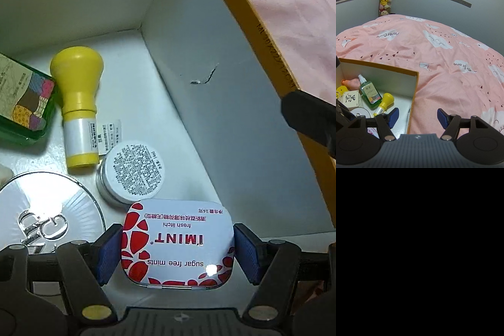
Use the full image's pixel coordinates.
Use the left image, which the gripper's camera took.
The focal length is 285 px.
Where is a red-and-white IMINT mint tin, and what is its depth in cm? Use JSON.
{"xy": [177, 245], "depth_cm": 13.2}
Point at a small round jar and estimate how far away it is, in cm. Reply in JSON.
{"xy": [132, 172], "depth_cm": 17.4}
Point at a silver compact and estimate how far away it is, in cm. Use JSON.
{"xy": [42, 215], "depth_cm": 14.7}
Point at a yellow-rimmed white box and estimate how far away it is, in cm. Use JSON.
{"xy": [255, 19], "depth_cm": 14.1}
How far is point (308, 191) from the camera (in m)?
0.156
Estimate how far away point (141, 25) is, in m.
0.230
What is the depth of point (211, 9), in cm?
16.3
